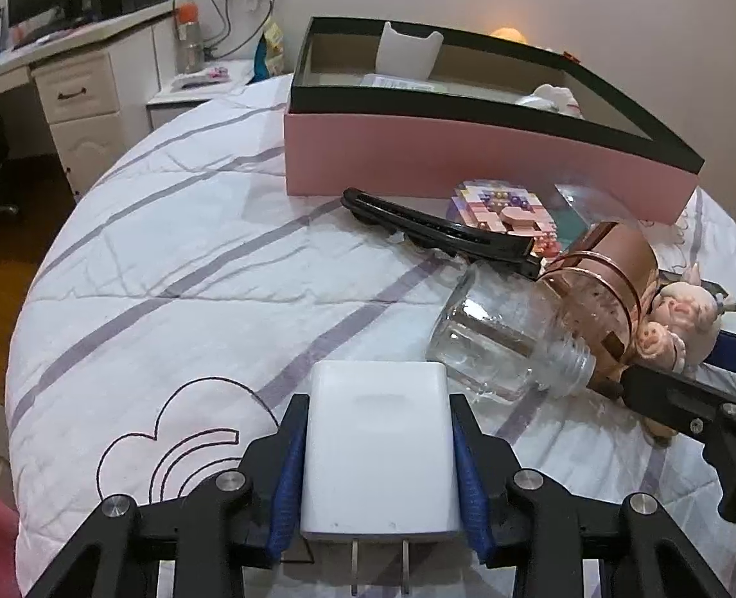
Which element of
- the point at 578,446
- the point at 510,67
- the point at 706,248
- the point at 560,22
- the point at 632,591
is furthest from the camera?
the point at 560,22

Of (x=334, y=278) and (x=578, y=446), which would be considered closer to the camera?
(x=578, y=446)

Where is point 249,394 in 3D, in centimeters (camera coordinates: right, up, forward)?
(-3.8, -3.0, 11.9)

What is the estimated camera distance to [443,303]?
0.508 feet

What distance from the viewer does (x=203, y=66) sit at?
113.2 cm

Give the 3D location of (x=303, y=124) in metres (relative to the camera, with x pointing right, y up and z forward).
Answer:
(-0.030, 0.081, 0.170)

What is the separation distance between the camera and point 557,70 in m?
0.35

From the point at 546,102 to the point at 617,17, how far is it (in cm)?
143.5

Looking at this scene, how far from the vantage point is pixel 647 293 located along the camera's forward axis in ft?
0.41

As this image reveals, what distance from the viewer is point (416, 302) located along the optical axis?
153 millimetres

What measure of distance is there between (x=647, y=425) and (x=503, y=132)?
15.1 cm

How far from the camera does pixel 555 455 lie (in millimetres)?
114

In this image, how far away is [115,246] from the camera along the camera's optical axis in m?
0.16

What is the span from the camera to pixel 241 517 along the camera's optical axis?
6.8 cm

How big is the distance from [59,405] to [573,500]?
0.16 meters

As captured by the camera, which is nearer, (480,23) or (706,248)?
(706,248)

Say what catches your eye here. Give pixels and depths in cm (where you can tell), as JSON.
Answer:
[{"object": "clear glass jar", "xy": [503, 347]}, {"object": "white charger", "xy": [381, 453], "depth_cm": 9.4}, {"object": "striped bedspread", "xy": [179, 293], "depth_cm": 14.4}]

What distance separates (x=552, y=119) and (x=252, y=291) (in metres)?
0.17
